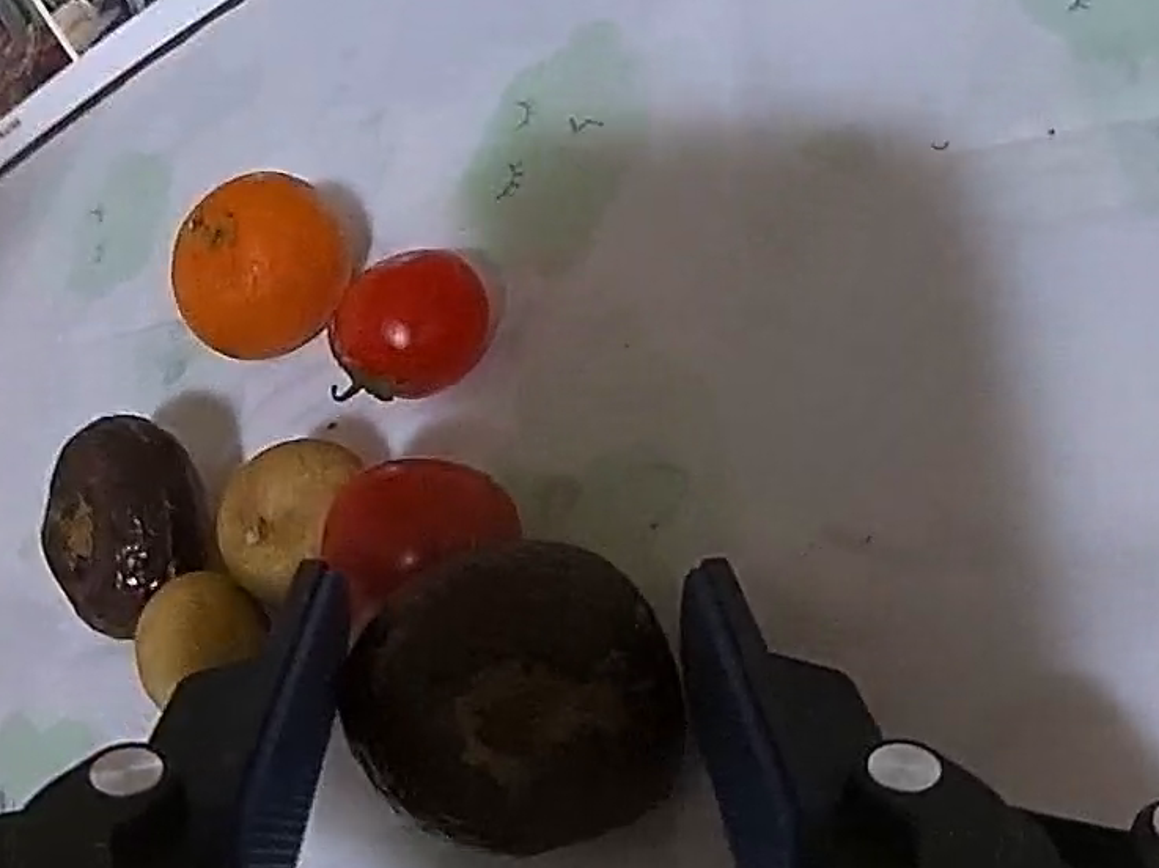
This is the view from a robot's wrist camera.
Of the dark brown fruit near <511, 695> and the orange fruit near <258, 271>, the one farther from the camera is the orange fruit.
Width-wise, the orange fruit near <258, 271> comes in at 0.038 m.
